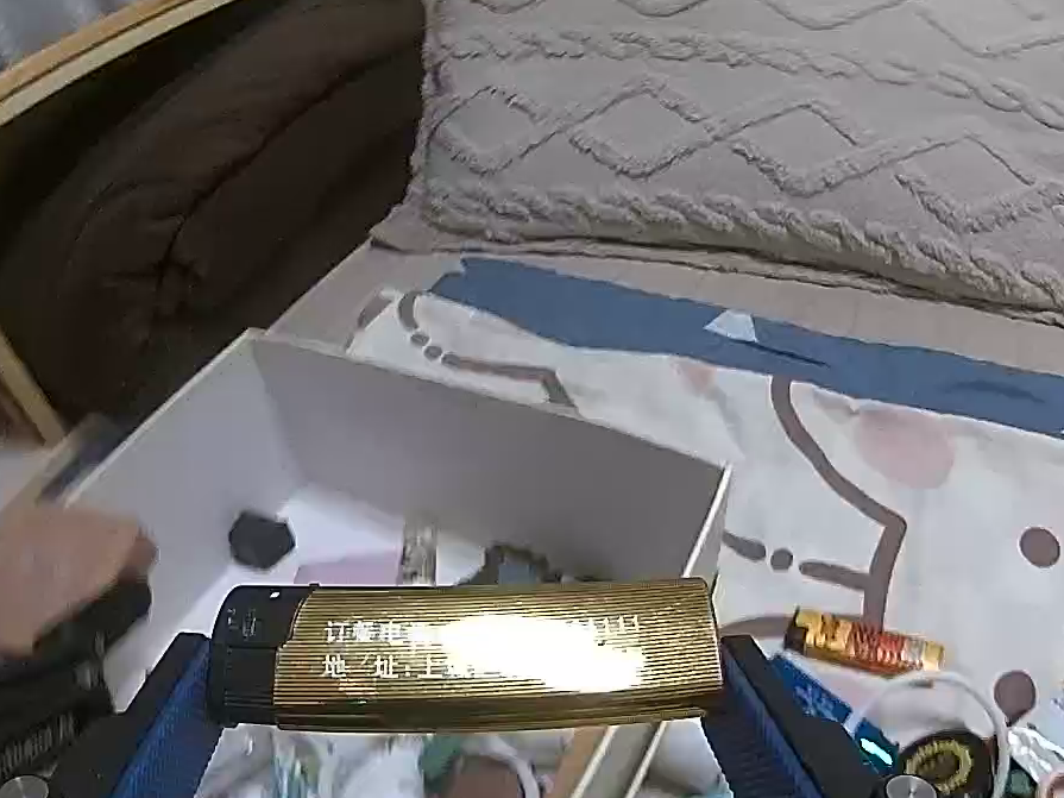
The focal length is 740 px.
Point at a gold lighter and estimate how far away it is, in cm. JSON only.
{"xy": [474, 663], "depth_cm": 10.4}
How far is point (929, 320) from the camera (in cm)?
46.1
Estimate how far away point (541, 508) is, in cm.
34.1
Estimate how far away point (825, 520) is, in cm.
35.8
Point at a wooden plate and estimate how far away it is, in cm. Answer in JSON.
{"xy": [56, 584], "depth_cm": 23.1}
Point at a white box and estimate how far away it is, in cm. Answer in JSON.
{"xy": [461, 432], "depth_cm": 33.8}
